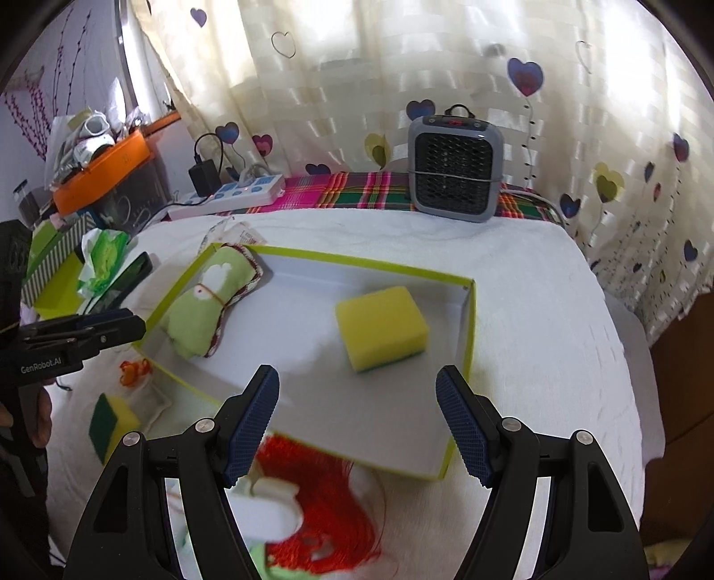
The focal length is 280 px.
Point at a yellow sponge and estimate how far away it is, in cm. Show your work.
Position in the image: (383, 327)
Opposite edges: (343, 339), (422, 315)
Span in the image = sqrt((422 - 343)^2 + (339 - 315)^2) = 83 px
Real span: about 5.7 cm
Depth = focal length * real span / span in the image = 280 * 5.7 / 83 = 19.2 cm
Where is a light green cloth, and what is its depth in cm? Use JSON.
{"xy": [192, 321], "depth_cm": 19.9}
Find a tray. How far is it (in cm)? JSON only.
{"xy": [380, 417], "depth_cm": 17.2}
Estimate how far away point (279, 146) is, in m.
0.449
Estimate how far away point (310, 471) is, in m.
0.151
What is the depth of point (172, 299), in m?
0.239
